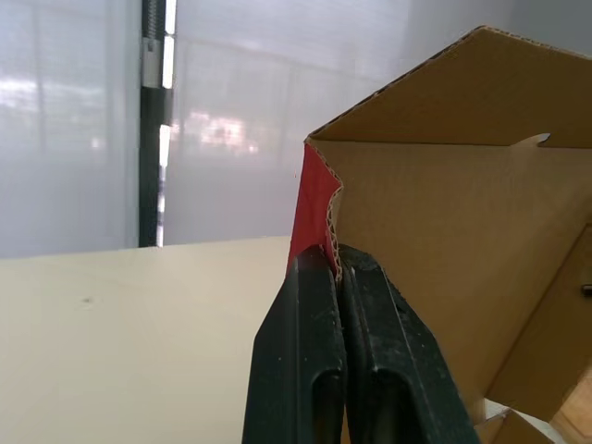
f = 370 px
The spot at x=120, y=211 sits 0.68 m from the camera.
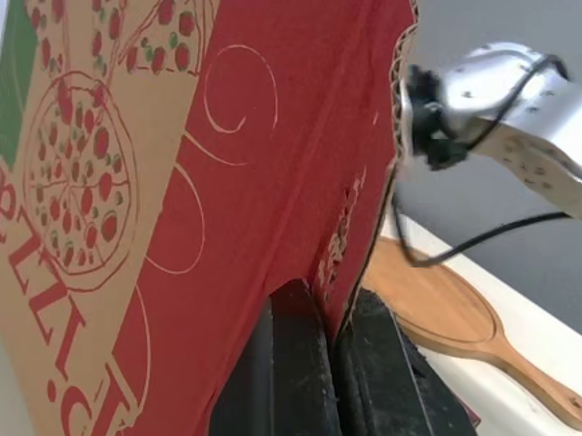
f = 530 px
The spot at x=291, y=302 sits 0.09 m from the camera.
